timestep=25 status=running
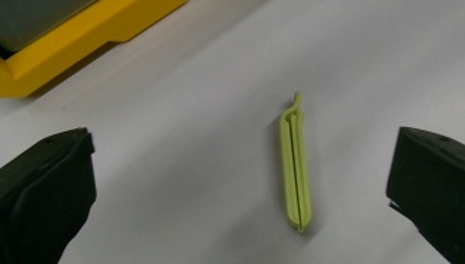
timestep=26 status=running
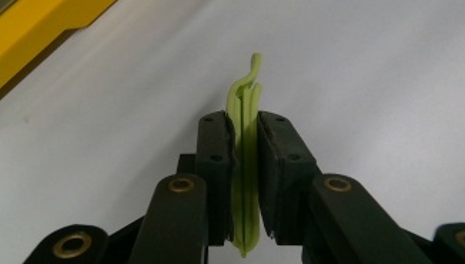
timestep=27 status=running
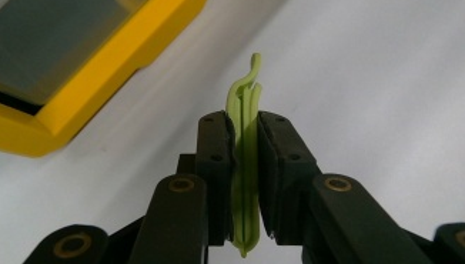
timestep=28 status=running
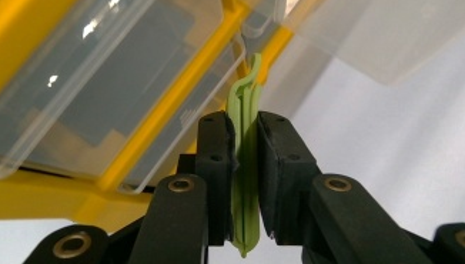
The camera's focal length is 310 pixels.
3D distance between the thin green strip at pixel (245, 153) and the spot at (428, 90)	237 mm
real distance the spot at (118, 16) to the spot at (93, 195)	89 mm
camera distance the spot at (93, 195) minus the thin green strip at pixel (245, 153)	45 mm
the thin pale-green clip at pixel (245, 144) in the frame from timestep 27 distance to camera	98 mm
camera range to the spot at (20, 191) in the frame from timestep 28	110 mm
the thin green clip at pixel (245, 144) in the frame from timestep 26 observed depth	100 mm
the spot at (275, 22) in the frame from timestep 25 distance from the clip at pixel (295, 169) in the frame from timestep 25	97 mm
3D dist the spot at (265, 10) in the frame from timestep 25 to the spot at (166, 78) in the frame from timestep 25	77 mm
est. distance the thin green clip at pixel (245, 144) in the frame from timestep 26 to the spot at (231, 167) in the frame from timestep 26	14 mm
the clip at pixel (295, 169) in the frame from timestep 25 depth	146 mm
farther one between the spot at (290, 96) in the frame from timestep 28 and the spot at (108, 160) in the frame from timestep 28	The spot at (290, 96) in the frame from timestep 28
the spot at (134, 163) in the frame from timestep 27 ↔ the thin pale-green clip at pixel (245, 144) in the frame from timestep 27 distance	95 mm
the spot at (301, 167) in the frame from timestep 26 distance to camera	79 mm
